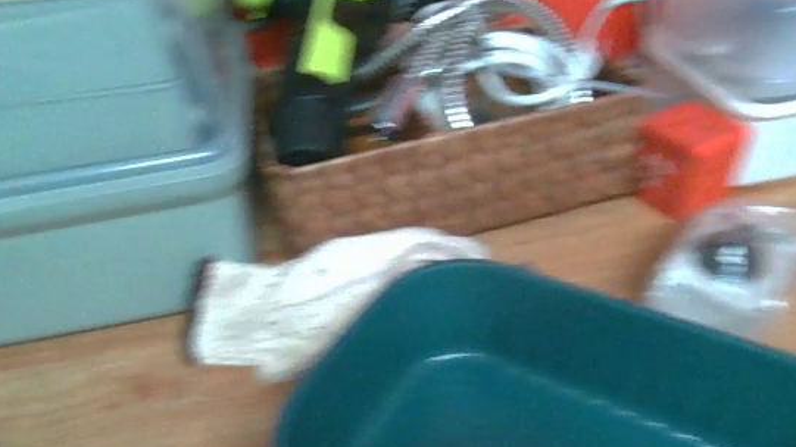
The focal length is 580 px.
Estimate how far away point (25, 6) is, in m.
0.245
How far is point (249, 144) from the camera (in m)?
0.350
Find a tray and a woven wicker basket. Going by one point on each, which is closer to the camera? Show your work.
Tray: pixel (500, 443), depth ≈ 29.3 cm
Woven wicker basket: pixel (490, 175), depth ≈ 38.2 cm
Comparison: 29.3 < 38.2
Answer: tray
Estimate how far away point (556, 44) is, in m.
0.414
